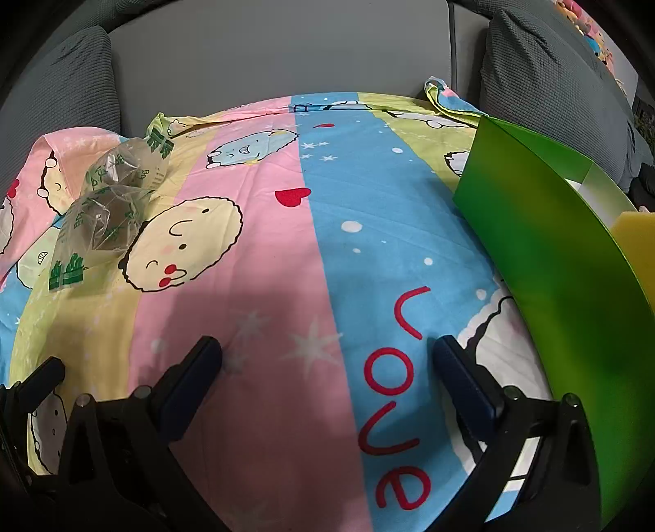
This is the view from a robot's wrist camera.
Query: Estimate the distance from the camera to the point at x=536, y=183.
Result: 8.7 cm
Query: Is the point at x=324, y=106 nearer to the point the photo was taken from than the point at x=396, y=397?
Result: no
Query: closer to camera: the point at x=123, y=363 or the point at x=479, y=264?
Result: the point at x=123, y=363
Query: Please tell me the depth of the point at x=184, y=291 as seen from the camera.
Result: 12.9 cm
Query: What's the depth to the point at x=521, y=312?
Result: 10.9 cm
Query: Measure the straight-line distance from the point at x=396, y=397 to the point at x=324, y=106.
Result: 40.8 cm
